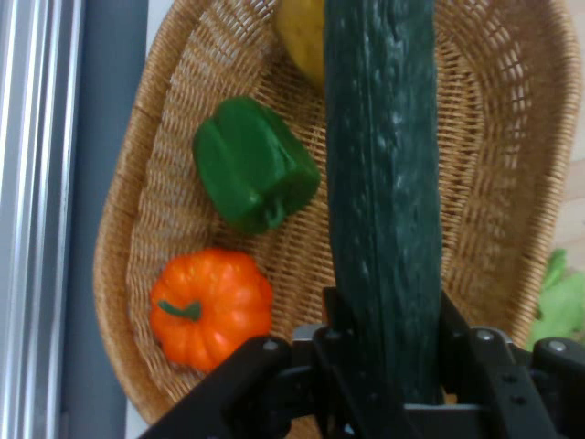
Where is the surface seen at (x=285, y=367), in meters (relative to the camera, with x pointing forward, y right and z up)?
(0.133, -0.002, -0.036)

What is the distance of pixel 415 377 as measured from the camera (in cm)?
14.7

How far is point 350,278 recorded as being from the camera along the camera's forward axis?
15.1 cm

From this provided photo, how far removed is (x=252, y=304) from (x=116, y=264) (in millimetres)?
96

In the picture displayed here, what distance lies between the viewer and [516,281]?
0.296 metres

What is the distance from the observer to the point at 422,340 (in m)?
0.148

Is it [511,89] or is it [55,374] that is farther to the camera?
[55,374]

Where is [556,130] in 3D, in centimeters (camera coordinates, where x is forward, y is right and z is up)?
(29.3, 13.8, 4.7)

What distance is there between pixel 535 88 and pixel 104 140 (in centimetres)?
35.2

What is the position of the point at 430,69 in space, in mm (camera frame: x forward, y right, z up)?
(149, 37, 40)

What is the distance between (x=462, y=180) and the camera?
1.202ft

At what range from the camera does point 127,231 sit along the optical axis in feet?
1.230

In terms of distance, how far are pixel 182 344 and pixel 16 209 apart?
214 millimetres

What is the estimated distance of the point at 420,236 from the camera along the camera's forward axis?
0.147 m

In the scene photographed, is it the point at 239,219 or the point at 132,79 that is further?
the point at 132,79

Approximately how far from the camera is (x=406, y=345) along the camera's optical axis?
147mm

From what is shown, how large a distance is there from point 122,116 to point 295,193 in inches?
8.46

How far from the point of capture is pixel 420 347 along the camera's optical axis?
148 mm

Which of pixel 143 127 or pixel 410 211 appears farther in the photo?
pixel 143 127

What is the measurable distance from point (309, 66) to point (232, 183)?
92 mm

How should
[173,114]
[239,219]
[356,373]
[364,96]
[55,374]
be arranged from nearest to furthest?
[356,373] < [364,96] < [239,219] < [173,114] < [55,374]

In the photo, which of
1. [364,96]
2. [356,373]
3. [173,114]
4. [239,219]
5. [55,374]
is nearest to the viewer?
[356,373]
